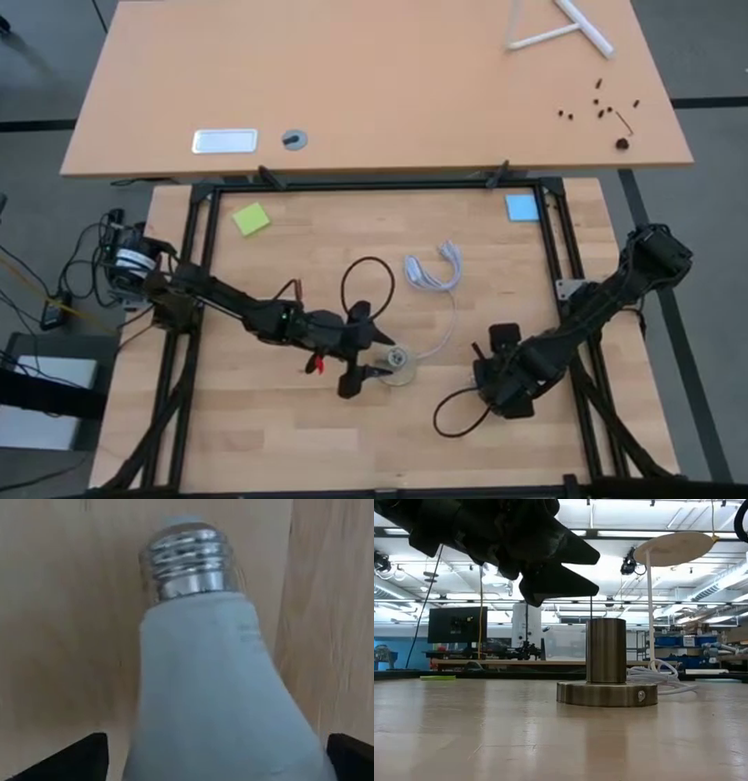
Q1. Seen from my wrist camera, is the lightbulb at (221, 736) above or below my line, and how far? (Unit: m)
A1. Roughly 0.018 metres up.

